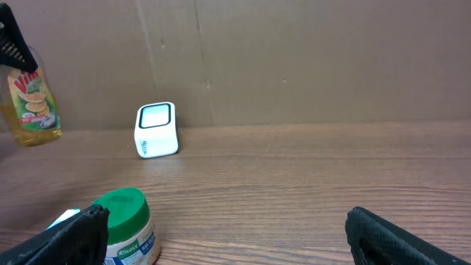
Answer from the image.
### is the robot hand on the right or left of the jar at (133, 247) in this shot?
right

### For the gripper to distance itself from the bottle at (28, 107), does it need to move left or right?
right

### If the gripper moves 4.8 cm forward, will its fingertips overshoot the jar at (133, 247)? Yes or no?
no

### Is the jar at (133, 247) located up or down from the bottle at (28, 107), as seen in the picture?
down

